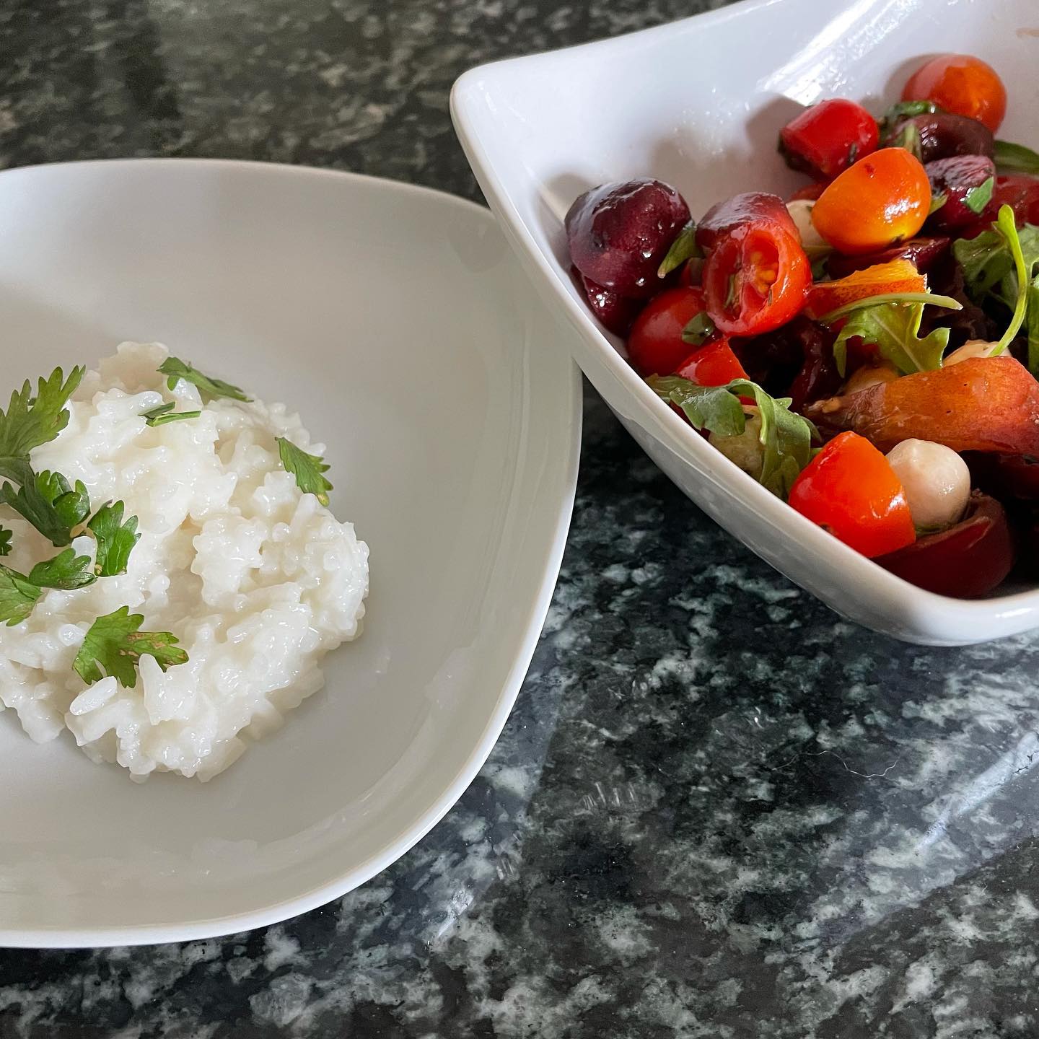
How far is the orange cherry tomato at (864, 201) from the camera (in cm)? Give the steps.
Edges: (812, 209), (930, 208)
Physical size ≈ 2.7 cm
Size in the image = √((930 - 812)² + (209 - 208)²) = 118 px
Focal length ≈ 1290 px
Depth = focal length · physical size / size in the image = 1290 · 2.7 / 118 = 29.5 cm
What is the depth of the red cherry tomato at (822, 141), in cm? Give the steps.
Edges: (789, 167), (868, 111)
Physical size ≈ 2.5 cm
Size in the image = √((868 - 789)² + (167 - 111)²) = 97 px
Depth = focal length · physical size / size in the image = 1290 · 2.5 / 97 = 33.2 cm
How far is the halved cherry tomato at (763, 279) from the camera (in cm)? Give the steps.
Edges: (757, 221), (757, 335)
Physical size ≈ 2.4 cm
Size in the image = 335 - 221 = 114 px
Depth = focal length · physical size / size in the image = 1290 · 2.4 / 114 = 27.2 cm
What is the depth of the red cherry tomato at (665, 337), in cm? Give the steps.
Edges: (631, 363), (701, 292)
Physical size ≈ 2.2 cm
Size in the image = √((701 - 631)² + (363 - 292)²) = 100 px
Depth = focal length · physical size / size in the image = 1290 · 2.2 / 100 = 28.4 cm
